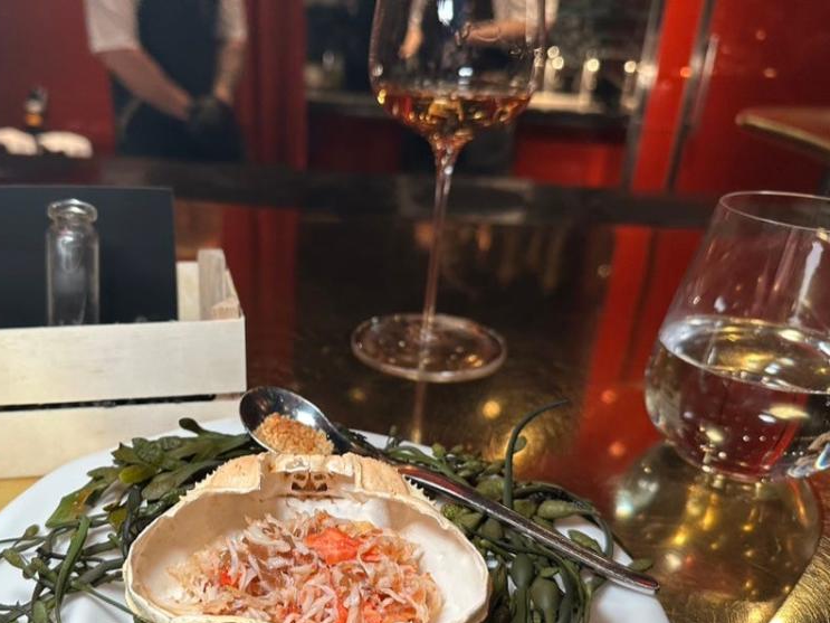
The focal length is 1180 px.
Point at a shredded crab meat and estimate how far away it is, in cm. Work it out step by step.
Position in the image: (312, 575)
Edge pixels: (173, 570), (435, 584)
Span in pixels = √((435 - 173)² + (584 - 570)²) = 262 px
Real span ≈ 9.0 cm
Depth = focal length × real span / span in pixels = 1180 × 9.0 / 262 = 40.5 cm
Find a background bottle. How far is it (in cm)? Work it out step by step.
Position in the image: (73, 264)
Edge pixels: (70, 199), (74, 323)
Span in pixels = √((74 - 70)² + (323 - 199)²) = 124 px
Real span ≈ 5.8 cm
Depth = focal length × real span / span in pixels = 1180 × 5.8 / 124 = 55.2 cm
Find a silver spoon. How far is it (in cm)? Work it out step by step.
Position in the image: (429, 480)
Edge pixels: (241, 396), (657, 587)
Span in pixels = √((657 - 241)² + (587 - 396)²) = 458 px
Real span ≈ 18.0 cm
Depth = focal length × real span / span in pixels = 1180 × 18.0 / 458 = 46.4 cm
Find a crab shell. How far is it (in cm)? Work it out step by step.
Position in the image: (287, 501)
Edge pixels: (130, 551), (482, 558)
Span in pixels = √((482 - 130)² + (558 - 551)²) = 352 px
Real span ≈ 12.5 cm
Depth = focal length × real span / span in pixels = 1180 × 12.5 / 352 = 41.9 cm
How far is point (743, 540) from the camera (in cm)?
50.9
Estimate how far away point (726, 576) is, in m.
0.489
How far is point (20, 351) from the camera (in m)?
0.518
